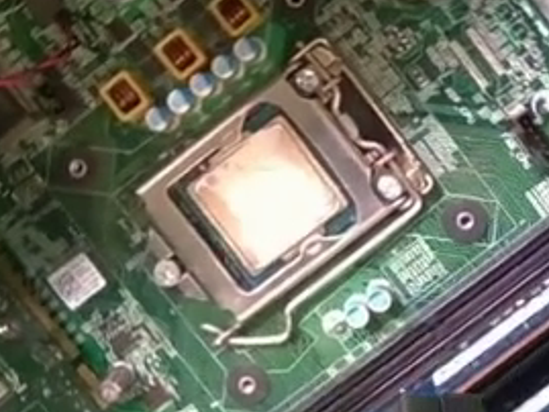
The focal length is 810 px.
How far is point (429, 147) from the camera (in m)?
0.22
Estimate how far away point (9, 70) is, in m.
0.22
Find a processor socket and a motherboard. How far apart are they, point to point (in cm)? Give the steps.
Processor socket: at (303, 180), depth ≈ 21.3 cm
Motherboard: at (190, 149), depth ≈ 21.4 cm
Offset across the image ≈ 3.1 cm
Depth offset = 21.4 − 21.3 = 0.1 cm
Straight-line distance = √(offset across the image² + depth offset²) = √(3.1² + 0.1²) = 3.1 cm
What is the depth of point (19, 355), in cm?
19.6
